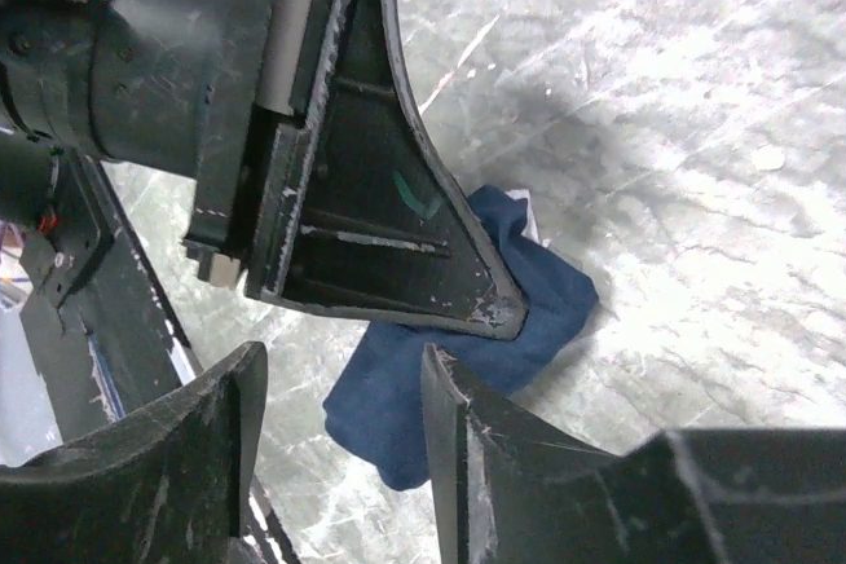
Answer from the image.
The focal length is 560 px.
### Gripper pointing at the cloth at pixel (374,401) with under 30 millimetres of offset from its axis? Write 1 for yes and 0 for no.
0

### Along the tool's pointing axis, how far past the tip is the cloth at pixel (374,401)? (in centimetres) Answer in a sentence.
Along the gripper's pointing direction, the cloth at pixel (374,401) lies ahead of the fingertips by 1.5 centimetres.

